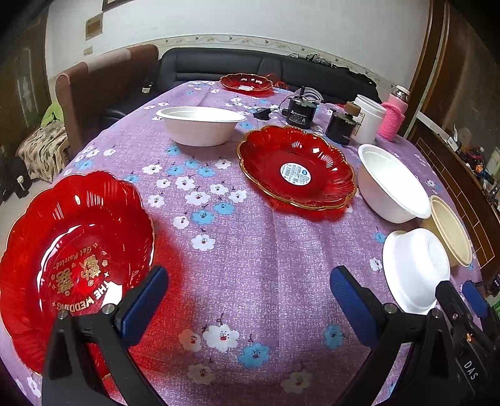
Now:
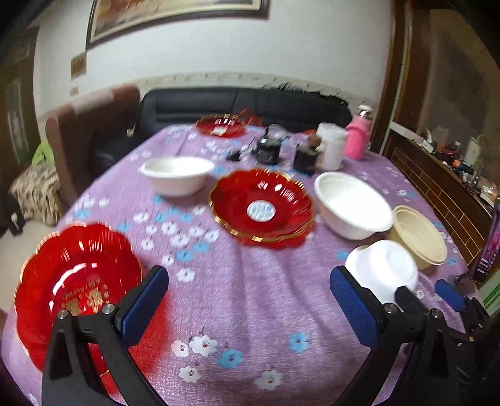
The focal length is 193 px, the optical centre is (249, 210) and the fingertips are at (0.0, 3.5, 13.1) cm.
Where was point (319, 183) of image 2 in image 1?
[362, 153]
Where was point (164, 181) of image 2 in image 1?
[183, 127]
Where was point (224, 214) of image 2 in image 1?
[254, 171]
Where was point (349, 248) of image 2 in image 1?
[386, 231]
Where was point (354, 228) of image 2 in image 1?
[399, 208]
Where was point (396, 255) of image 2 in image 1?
[434, 247]
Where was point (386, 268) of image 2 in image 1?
[427, 259]
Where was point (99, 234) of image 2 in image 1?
[101, 186]
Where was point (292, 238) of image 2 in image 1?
[333, 209]
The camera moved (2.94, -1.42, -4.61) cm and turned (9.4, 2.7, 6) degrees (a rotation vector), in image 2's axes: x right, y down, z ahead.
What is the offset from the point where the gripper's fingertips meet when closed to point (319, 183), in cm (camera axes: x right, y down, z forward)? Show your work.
In image 1: (362, 153)
Lens distortion: too large to triangulate
Estimated depth ≈ 29.9 cm
Right of the camera ≈ 11.4 cm
Down from the camera ≈ -4.4 cm
From the fingertips = (right, down, depth) - fingertips = (11.4, -4.4, 29.9) - (0.0, 3.5, 13.1) = (11.4, -7.9, 16.8) cm
Would closing now pinch that exact spot? no
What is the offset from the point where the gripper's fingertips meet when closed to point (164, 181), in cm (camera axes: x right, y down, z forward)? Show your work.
In image 1: (183, 127)
Lens distortion: too large to triangulate
Estimated depth ≈ 26.7 cm
Right of the camera ≈ -12.9 cm
Down from the camera ≈ -4.3 cm
From the fingertips = (right, down, depth) - fingertips = (-12.9, -4.3, 26.7) - (0.0, 3.5, 13.1) = (-12.9, -7.8, 13.6) cm
Would closing now pinch that exact spot? no
